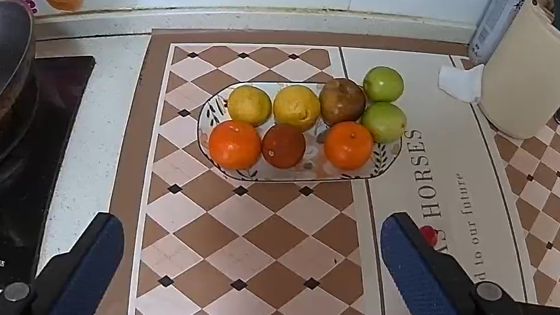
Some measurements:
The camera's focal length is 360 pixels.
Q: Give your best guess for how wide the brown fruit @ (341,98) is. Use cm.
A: 6.3 centimeters
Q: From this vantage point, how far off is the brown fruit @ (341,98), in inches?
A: 18.3 inches
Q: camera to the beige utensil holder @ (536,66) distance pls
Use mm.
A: 409 millimeters
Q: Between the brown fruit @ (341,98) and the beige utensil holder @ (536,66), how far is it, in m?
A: 0.309 meters
